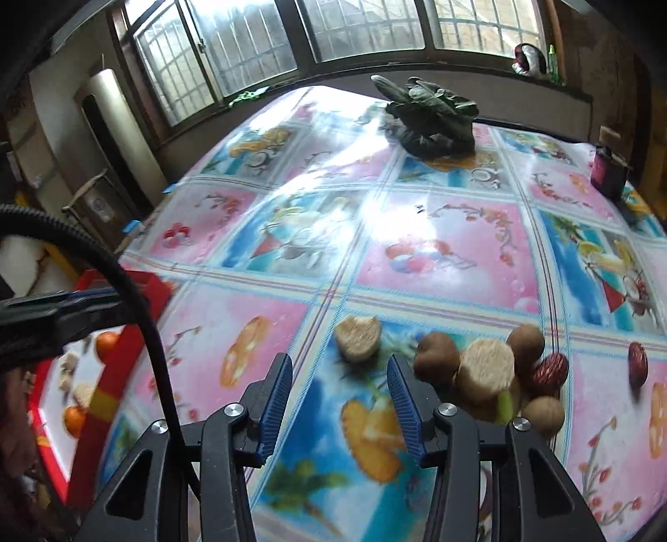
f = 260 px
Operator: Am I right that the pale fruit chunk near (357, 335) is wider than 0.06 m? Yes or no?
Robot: no
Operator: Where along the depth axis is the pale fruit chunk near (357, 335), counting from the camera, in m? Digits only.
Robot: 0.135
